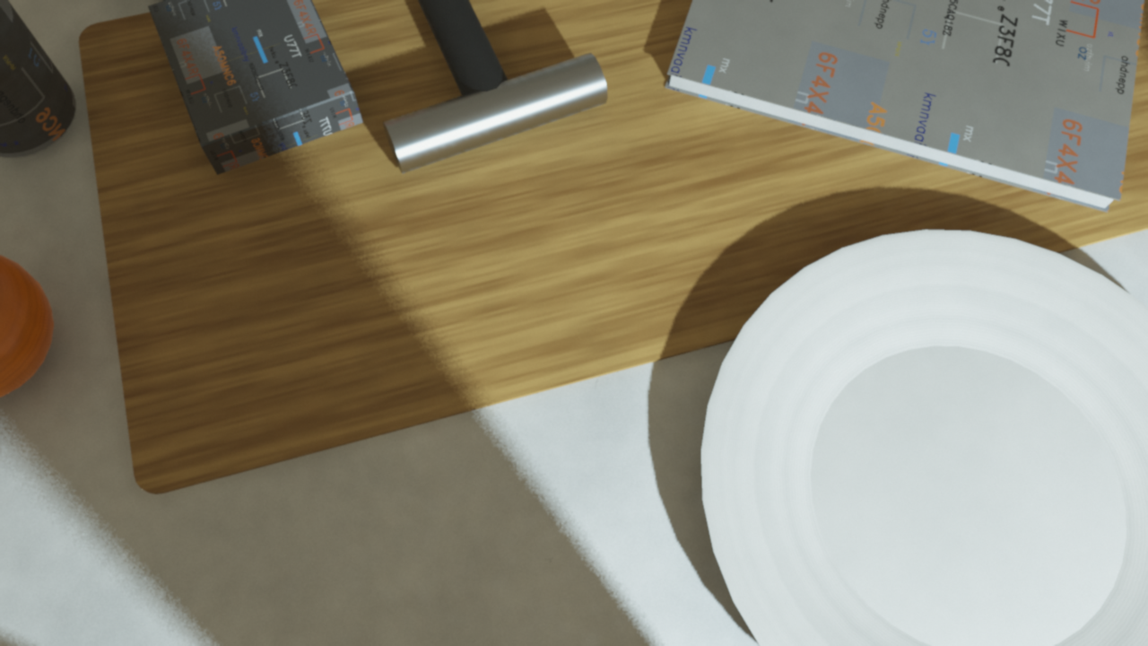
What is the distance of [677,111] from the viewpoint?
51.9cm

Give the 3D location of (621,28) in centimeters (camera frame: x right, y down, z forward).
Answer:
(2.5, -15.9, 53.8)

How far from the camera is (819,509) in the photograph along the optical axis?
0.438m

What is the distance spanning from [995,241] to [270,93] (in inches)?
13.96

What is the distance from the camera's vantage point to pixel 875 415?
45.5 centimetres

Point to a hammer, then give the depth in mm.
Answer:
(487, 93), 488 mm

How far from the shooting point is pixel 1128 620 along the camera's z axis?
42.0 centimetres

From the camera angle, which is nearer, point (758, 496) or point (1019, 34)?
point (758, 496)

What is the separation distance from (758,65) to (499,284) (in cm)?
17.9

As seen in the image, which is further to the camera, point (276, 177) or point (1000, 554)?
point (276, 177)

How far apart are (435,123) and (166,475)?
0.665 feet

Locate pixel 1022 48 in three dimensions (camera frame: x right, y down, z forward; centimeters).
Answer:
(23.7, -14.5, 52.6)

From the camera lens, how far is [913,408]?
0.457 meters

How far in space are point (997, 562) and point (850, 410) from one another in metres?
0.089

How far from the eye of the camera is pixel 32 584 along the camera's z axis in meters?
0.419

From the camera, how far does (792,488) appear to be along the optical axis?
1.437ft

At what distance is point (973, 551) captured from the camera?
433 mm
